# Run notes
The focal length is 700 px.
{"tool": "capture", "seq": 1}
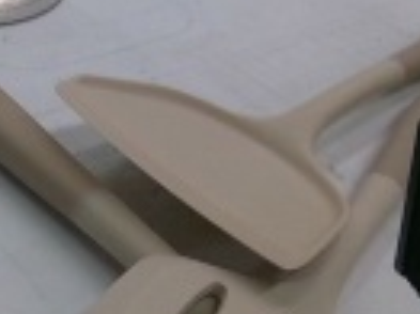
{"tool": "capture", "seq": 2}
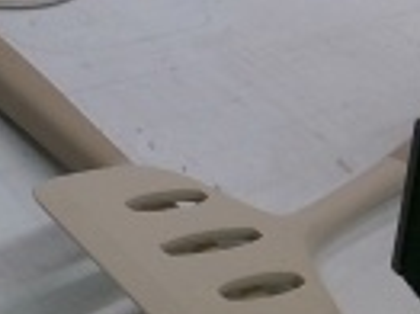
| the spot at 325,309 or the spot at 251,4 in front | The spot at 325,309 |
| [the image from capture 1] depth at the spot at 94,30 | 34.4 cm |
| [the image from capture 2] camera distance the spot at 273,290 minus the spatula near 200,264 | 2.7 cm |
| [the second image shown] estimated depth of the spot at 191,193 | 22.4 cm |
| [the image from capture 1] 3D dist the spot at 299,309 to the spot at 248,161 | 5.9 cm |
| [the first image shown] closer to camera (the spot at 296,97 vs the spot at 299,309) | The spot at 299,309 |
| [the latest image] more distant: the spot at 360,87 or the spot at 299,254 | The spot at 360,87 |
